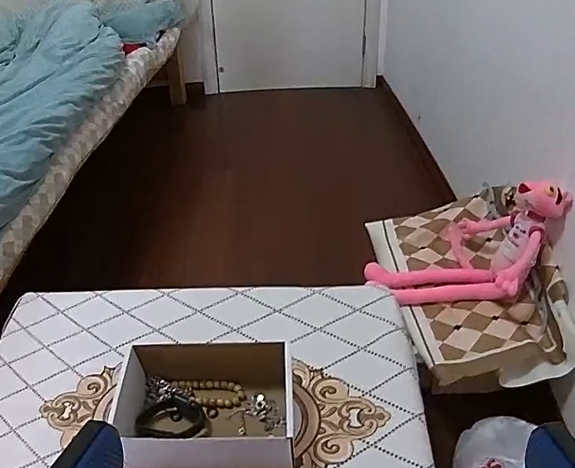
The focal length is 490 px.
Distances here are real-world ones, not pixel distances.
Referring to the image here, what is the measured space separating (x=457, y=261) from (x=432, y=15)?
3.565ft

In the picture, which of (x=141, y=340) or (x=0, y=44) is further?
(x=0, y=44)

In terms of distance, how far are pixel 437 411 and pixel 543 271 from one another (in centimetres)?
38.2

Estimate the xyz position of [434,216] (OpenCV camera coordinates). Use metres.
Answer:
(0.359, -0.047, 1.159)

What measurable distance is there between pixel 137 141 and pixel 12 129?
1257mm

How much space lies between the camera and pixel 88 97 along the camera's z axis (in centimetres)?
123.4

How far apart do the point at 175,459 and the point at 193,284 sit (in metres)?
0.960

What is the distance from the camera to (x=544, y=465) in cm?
9.1

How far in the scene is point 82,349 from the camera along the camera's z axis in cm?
60.4

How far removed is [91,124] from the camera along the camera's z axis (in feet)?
4.213

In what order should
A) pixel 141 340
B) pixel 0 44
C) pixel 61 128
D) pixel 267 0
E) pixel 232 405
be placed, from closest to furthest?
pixel 232 405 < pixel 141 340 < pixel 61 128 < pixel 0 44 < pixel 267 0

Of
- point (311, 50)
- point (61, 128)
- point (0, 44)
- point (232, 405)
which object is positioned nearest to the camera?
point (232, 405)

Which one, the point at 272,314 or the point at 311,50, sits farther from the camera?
the point at 311,50

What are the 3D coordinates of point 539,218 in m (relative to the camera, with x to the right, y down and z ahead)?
(0.509, -0.041, 0.900)

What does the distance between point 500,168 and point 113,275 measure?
1.157m

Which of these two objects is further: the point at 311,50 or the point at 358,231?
the point at 311,50

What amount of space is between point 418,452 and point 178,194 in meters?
1.487

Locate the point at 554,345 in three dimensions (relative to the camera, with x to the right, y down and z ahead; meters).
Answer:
(0.532, 0.212, 0.848)

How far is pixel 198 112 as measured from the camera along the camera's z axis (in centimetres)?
244.5

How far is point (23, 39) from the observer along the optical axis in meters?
1.766

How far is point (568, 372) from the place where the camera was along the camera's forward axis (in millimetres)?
851

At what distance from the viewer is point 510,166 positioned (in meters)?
1.131

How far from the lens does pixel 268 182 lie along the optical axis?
1842mm
